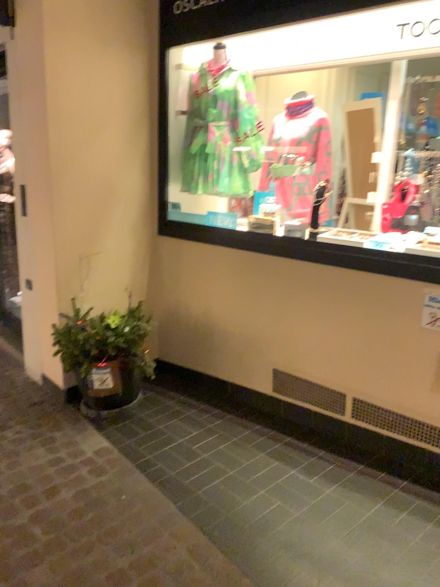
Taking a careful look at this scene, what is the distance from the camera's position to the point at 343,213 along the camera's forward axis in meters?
3.83

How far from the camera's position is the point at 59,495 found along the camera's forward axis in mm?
2186

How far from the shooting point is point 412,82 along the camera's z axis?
2.87 meters

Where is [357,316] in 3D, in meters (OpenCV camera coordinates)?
(0.66, 0.14, 2.32)

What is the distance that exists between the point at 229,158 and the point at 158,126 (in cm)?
53

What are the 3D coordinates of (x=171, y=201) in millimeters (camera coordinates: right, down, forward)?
(-319, -576, 3307)

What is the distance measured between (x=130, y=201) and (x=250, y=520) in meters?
2.03

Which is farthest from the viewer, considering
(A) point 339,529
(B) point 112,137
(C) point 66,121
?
(B) point 112,137

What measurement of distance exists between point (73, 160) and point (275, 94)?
1796mm

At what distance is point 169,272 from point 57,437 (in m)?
1.19

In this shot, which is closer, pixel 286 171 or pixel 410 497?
pixel 410 497

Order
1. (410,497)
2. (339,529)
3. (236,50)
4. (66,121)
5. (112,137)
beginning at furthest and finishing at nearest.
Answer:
(236,50)
(112,137)
(66,121)
(410,497)
(339,529)

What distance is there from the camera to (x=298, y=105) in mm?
3076

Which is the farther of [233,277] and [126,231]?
[126,231]

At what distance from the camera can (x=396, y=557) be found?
1743 mm

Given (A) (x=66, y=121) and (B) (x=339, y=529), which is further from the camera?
(A) (x=66, y=121)

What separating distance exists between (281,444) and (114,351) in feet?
3.51

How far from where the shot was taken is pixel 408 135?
9.42 ft

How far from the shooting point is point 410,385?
217 centimetres

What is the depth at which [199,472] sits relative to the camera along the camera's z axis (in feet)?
7.58

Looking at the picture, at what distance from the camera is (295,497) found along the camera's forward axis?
2.08 m

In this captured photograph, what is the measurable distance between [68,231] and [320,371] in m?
1.67

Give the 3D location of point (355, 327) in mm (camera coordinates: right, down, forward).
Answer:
(650, 195, 2334)
